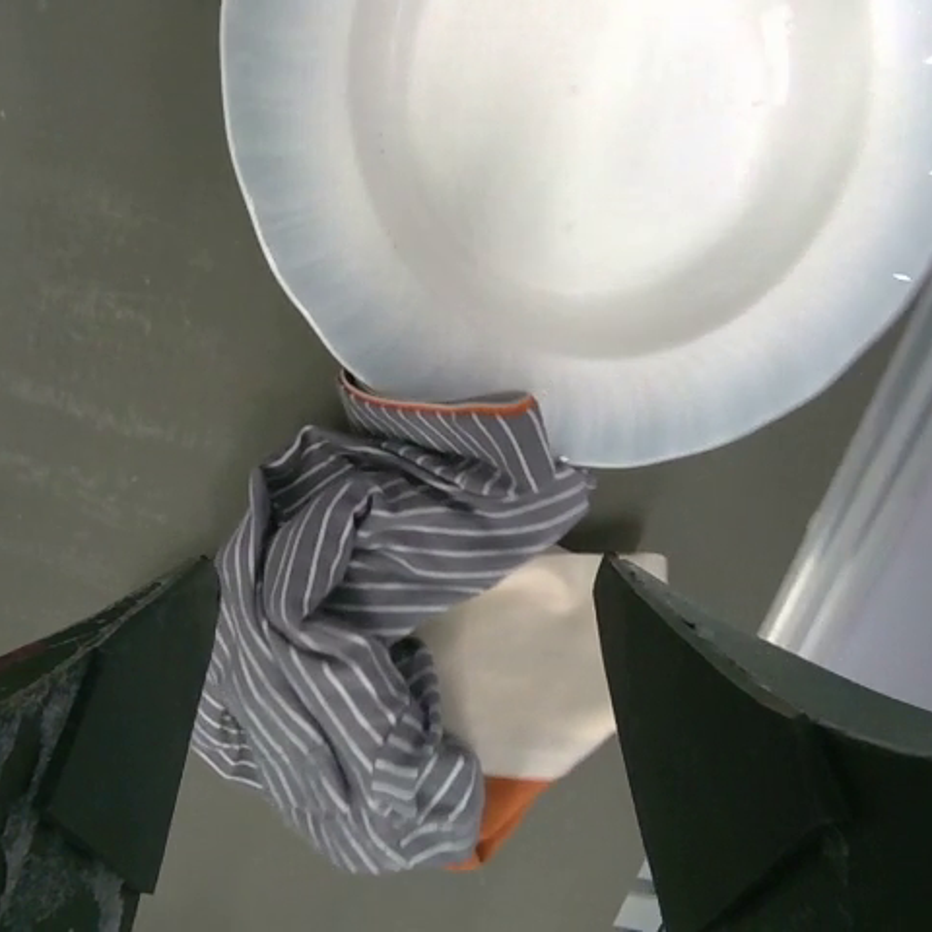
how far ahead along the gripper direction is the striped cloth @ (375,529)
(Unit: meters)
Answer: 0.041 meters
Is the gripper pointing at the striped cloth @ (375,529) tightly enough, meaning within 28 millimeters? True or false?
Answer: false
